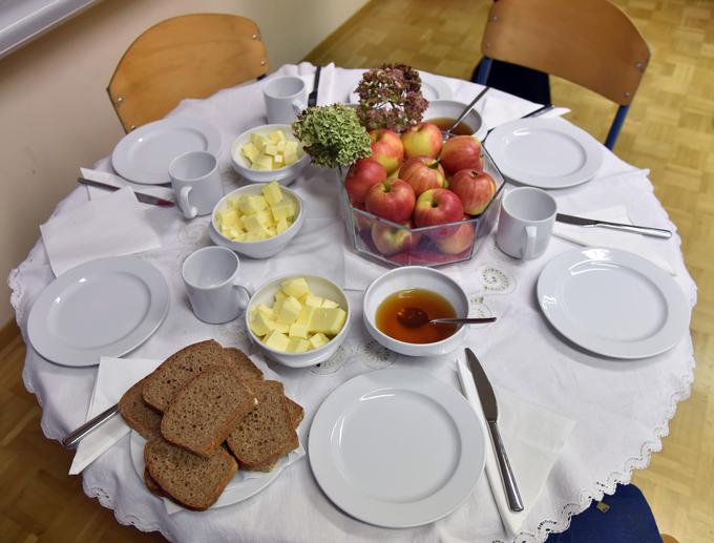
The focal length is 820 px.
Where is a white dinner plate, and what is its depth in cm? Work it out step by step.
Location: (397, 447)
Opposite edges: (309, 441), (483, 456)
Size in pixels = √((483 − 309)² + (456 − 441)²) = 175 px
Real size ≈ 19.5 cm
Depth = focal length × real size / size in pixels = 820 × 19.5 / 175 = 91.4 cm
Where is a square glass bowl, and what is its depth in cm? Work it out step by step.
Location: (424, 237)
Opposite edges: (353, 242), (496, 218)
Size in pixels = √((496 − 353)² + (242 − 218)²) = 145 px
Real size ≈ 19.3 cm
Depth = focal length × real size / size in pixels = 820 × 19.3 / 145 = 109.1 cm
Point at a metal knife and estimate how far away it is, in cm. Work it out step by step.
Location: (494, 431)
Opposite edges: (468, 349), (517, 510)
Size in pixels = √((517 − 468)² + (510 − 349)²) = 168 px
Real size ≈ 19.4 cm
Depth = focal length × real size / size in pixels = 820 × 19.4 / 168 = 94.7 cm
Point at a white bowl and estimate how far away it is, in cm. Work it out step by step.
Location: (415, 283)
Opposite edges: (365, 292), (465, 327)
Size in pixels = √((465 − 365)² + (327 − 292)²) = 106 px
Real size ≈ 13.5 cm
Depth = focal length × real size / size in pixels = 820 × 13.5 / 106 = 104.4 cm
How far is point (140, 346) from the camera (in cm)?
103.8
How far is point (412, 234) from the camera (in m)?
1.07
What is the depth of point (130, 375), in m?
0.99
